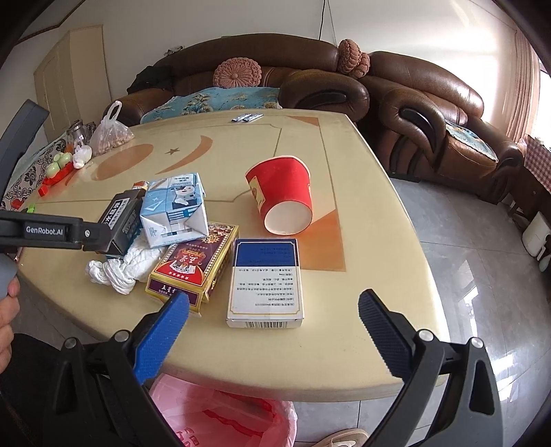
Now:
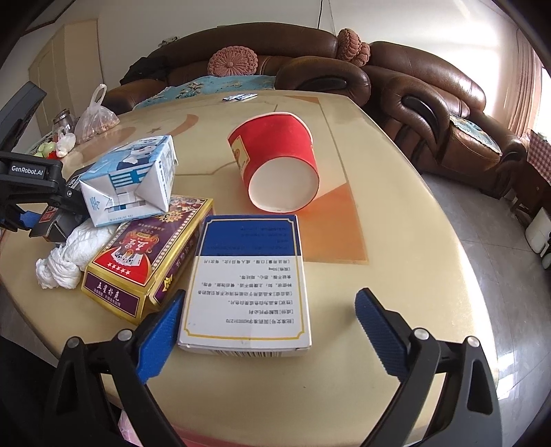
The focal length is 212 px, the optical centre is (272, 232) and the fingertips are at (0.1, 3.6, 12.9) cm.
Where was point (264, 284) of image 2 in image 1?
[277, 283]
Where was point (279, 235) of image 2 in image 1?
[285, 253]
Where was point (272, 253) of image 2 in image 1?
[281, 265]
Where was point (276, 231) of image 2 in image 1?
[283, 250]
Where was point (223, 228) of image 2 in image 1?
[248, 248]
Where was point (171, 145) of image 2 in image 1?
[200, 182]
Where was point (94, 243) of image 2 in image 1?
[148, 258]
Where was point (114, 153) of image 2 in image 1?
[159, 191]
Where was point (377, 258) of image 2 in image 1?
[353, 268]
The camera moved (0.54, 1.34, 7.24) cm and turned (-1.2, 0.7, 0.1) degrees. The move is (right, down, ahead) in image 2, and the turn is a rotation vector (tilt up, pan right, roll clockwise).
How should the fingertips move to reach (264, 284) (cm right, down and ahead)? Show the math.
Match in image 1: (277, 283)
Lens distortion: small
Corrected for the turn = (277, 283) rotated by (1.2, -0.7, -0.1) degrees = (274, 278)
Shift in x = 274 - 264 = 10 px
Pixels from centre = 274 - 272 = 2 px
Depth = (focal length * move right - pixels from centre * move ahead) / shift = (212 * 0.54 - 2 * 7.24) / 10 = (114.48 - 14.48) / 10 = 100 / 10 = 10.0 cm
Right of the camera = (x - centre x) * depth / focal length = (264 - 272) * 10.0 / 212 = -0.4 cm
Down from the camera = (y - centre y) * depth / focal length = (284 - 232) * 10.0 / 212 = 2.5 cm
Offset = (right, down, depth) - fingertips = (-0.4, 2.5, 10.0) - (0.1, 3.6, 12.9) = (-0.5, -1.1, -2.9) cm
Between the fingers? no
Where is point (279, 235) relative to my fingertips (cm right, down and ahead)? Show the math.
Match in image 1: (285, 253)
Lens distortion: small
Corrected for the turn = (285, 253) rotated by (1.2, -0.7, -0.1) degrees = (282, 248)
Shift in y = 248 - 235 = 13 px
Pixels from centre = 248 - 232 = 16 px
Depth = (focal length * move down - pixels from centre * move ahead) / shift = (212 * 1.34 - 16 * 7.24) / 13 = (284.08 - 115.84) / 13 = 168.24 / 13 = 12.9 cm
Right of the camera = (x - centre x) * depth / focal length = (279 - 272) * 12.9 / 212 = 0.4 cm
Down from the camera = (y - centre y) * depth / focal length = (235 - 232) * 12.9 / 212 = 0.2 cm
Offset = (right, down, depth) - fingertips = (0.4, 0.2, 12.9) - (0.1, 3.6, 12.9) = (0.3, -3.4, 0.0) cm
Between the fingers? no
